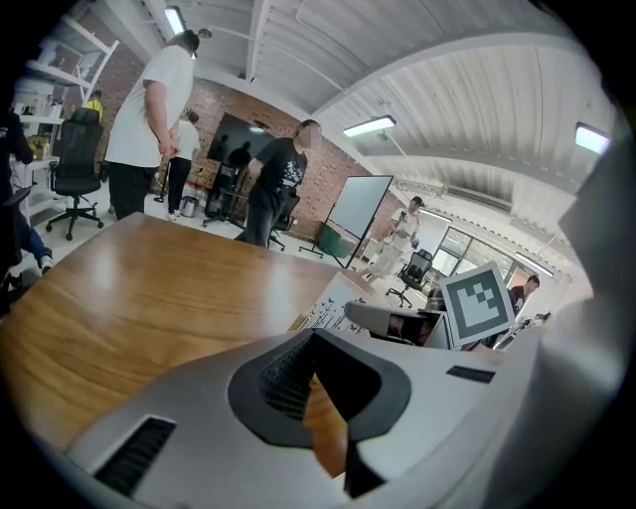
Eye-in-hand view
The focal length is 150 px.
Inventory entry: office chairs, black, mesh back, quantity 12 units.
Pick the farther one: the spot @ (x=296, y=320) or the point at (x=366, y=207).
the point at (x=366, y=207)
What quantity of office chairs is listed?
The entry lists 12 units.
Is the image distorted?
Yes, it has a strong fisheye distortion with dark corners.
Camera-wise, the point at (x=402, y=126) or the point at (x=300, y=233), which is closer?
the point at (x=402, y=126)
Can you tell how far the point at (x=203, y=319) is from the camera? Round it.
20 cm
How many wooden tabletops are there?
There is one wooden tabletop.
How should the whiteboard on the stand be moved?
Hold it by its frame and move it slowly so it doesn't tip over.
